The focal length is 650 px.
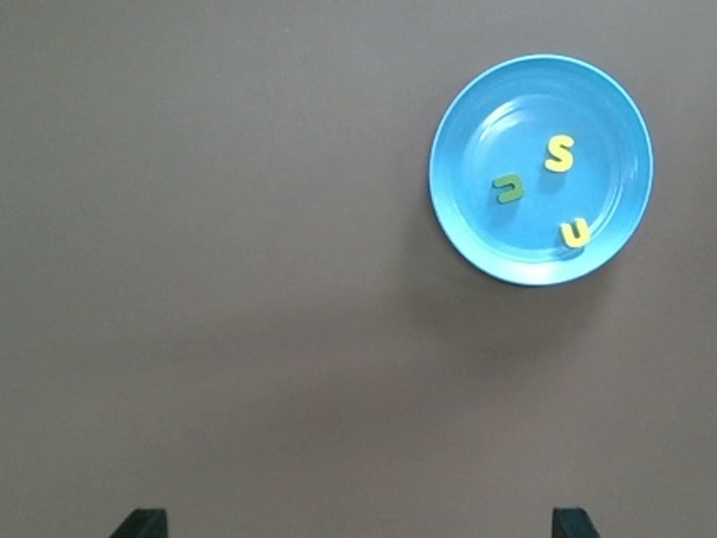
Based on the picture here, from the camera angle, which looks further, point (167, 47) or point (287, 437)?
point (287, 437)

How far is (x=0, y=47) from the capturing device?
0.559 metres

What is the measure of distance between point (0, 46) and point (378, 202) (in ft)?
1.114

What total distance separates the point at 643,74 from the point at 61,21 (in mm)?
502

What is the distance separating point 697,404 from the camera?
61.2 cm

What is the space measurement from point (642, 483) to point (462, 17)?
47.5 centimetres

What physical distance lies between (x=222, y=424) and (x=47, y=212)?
24.2cm

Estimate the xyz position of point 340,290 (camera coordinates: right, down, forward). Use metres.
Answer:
(-0.016, 0.019, 0.592)

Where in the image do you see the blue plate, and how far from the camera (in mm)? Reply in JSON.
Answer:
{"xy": [492, 120], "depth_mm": 563}

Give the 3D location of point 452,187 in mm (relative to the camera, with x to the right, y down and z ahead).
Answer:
(83, -71, 566)

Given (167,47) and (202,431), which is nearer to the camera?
(167,47)

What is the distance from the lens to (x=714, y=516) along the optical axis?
630 mm

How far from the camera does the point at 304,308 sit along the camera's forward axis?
0.595 metres

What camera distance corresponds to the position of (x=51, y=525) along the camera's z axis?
62.4 centimetres

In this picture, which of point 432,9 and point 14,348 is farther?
point 14,348

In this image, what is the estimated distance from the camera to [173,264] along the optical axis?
1.929ft

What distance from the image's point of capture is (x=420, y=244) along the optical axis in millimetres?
586

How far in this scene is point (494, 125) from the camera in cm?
56.3
